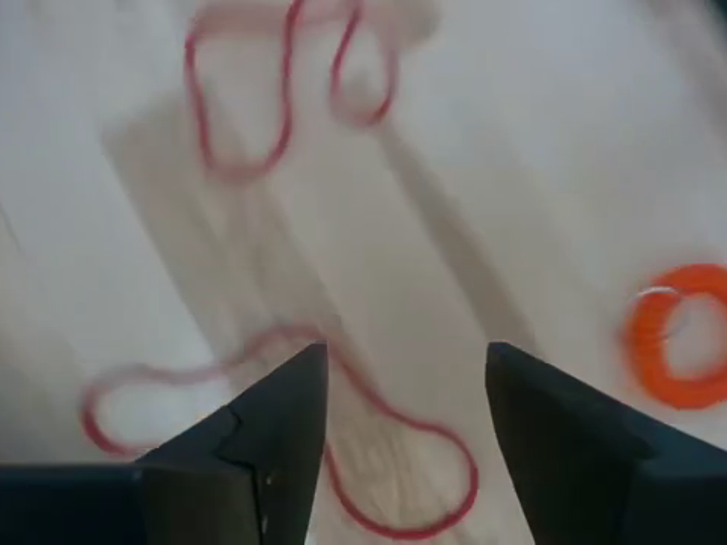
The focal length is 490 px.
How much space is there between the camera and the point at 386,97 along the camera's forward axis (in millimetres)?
186

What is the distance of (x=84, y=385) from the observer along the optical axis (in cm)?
17.3

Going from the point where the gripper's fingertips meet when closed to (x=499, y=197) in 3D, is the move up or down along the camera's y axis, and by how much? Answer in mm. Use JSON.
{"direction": "up", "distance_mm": 48}

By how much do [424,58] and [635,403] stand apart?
0.15m

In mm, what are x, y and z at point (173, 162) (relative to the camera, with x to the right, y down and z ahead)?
(-70, -40, 181)

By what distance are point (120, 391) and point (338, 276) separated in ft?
0.29

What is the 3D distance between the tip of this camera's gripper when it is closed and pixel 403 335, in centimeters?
6.9

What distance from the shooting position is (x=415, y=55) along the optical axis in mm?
188

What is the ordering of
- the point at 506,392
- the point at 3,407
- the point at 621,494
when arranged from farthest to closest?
1. the point at 3,407
2. the point at 506,392
3. the point at 621,494

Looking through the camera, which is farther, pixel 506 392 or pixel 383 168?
pixel 383 168

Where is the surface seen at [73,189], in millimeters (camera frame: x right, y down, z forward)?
(-106, -30, 179)

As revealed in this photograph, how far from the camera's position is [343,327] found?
0.18 metres

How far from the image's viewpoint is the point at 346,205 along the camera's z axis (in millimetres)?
182

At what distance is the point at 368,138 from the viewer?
18.5cm

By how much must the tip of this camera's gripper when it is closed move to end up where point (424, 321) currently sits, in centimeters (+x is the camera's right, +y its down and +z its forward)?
(1.1, -0.2, 7.0)

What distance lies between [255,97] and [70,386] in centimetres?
12.4

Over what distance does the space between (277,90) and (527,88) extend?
96 mm

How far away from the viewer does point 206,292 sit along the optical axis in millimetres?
177

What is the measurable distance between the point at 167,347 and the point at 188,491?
0.479 ft

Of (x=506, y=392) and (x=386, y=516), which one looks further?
(x=386, y=516)

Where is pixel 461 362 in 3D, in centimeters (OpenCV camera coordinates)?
(3.6, 3.3, 17.8)

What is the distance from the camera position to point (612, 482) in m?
0.06

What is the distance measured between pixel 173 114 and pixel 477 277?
12.8cm

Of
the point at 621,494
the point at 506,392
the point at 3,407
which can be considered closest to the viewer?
the point at 621,494

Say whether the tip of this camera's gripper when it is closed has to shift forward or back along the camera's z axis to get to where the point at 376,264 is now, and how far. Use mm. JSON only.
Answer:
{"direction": "forward", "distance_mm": 71}

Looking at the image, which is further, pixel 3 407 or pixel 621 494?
pixel 3 407

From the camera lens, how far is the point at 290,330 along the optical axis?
177mm
